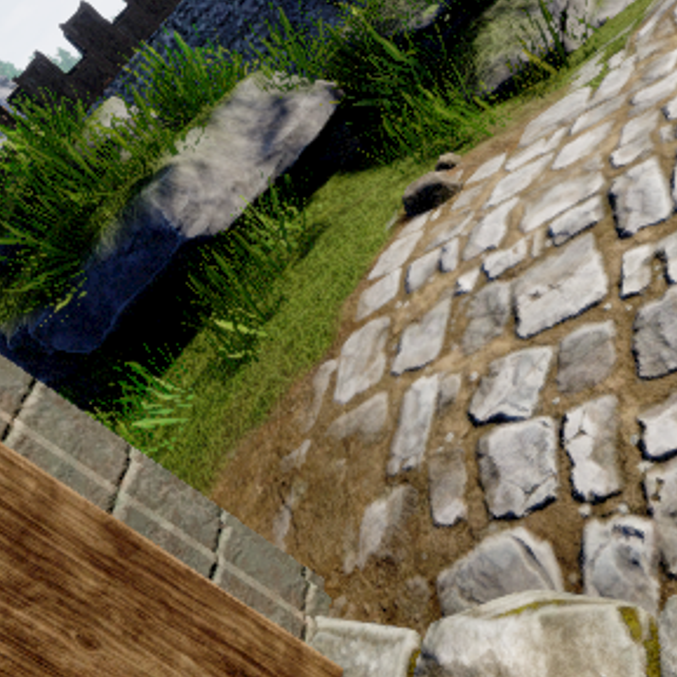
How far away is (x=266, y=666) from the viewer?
2.13 meters

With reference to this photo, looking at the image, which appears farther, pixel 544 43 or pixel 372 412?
pixel 544 43

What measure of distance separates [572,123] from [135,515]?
8.93ft

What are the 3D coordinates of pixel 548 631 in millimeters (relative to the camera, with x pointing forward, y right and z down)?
(1965, 473, 642)

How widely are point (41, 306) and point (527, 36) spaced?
13.1 ft

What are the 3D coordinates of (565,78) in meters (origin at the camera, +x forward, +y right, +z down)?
(4.60, 1.42, -1.64)

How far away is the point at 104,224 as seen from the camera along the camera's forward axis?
5040mm

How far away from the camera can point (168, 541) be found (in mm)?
2231

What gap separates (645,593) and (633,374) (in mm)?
534

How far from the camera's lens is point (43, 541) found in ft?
5.93

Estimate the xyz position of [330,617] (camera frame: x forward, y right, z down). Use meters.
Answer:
(2.60, -0.04, 0.83)

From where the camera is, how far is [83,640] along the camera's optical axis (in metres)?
1.81

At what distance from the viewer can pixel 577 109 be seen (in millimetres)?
3791

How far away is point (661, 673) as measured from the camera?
174cm

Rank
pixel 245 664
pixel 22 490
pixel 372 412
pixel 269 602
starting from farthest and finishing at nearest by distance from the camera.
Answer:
1. pixel 372 412
2. pixel 269 602
3. pixel 245 664
4. pixel 22 490

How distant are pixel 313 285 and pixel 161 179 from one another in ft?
4.98

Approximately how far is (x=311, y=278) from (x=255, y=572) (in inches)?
85.6

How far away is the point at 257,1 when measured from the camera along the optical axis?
22.0 metres

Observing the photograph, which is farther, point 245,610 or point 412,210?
point 412,210

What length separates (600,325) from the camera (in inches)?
92.4

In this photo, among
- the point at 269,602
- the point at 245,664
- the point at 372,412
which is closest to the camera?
the point at 245,664

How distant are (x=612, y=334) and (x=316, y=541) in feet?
4.04

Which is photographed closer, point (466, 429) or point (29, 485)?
point (29, 485)
